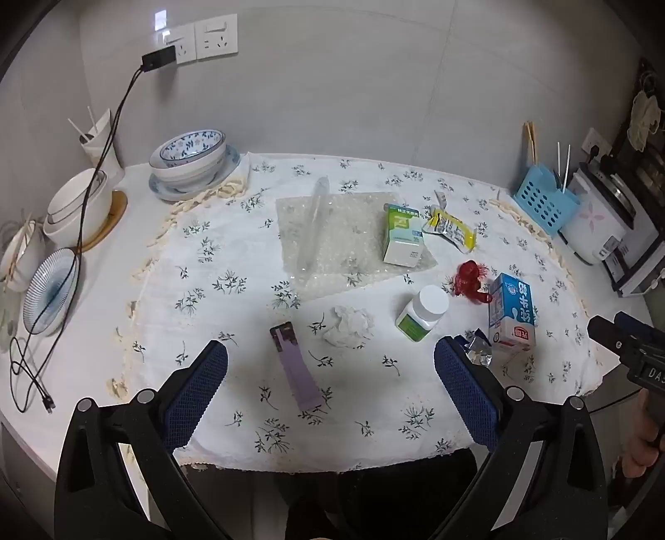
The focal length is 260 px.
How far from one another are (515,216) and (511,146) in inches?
7.08

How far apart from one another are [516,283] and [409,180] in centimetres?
30.6

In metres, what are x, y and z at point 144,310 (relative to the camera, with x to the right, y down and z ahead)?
(-0.249, 0.050, 0.276)

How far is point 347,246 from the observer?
0.37 meters

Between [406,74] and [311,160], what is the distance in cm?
27.3

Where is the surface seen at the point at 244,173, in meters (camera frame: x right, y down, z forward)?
(-0.153, -0.179, 0.415)

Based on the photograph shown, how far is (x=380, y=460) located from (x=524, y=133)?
0.71 m

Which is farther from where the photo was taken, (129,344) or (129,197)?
(129,197)

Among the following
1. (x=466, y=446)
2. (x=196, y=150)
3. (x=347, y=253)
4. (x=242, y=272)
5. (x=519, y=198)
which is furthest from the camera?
(x=519, y=198)

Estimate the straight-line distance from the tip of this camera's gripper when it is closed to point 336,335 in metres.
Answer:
0.17

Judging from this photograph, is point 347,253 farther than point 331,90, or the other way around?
point 331,90

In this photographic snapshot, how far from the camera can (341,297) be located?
326mm

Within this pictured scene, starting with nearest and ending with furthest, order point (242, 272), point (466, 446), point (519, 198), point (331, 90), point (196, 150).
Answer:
point (466, 446)
point (242, 272)
point (331, 90)
point (196, 150)
point (519, 198)

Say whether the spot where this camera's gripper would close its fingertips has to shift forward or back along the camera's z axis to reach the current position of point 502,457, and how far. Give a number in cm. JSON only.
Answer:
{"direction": "back", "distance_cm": 9.1}

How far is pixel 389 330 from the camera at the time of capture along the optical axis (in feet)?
1.00

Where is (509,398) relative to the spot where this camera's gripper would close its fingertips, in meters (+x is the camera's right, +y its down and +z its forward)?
(0.057, 0.005, -0.072)

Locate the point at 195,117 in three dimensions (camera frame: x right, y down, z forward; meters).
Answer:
(-0.287, -0.333, 0.417)

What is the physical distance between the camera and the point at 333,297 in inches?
12.75

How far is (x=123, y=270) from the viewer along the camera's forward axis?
1.029ft

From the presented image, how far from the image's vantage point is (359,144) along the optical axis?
19.68 inches

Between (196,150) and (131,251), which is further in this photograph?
(196,150)

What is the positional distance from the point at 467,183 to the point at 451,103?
0.678 ft

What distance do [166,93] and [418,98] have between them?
1.726 ft

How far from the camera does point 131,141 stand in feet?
1.40

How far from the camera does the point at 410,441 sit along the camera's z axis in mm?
224

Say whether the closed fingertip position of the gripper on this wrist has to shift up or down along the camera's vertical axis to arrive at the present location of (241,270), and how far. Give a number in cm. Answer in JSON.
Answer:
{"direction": "up", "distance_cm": 3.8}

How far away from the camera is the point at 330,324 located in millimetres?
303
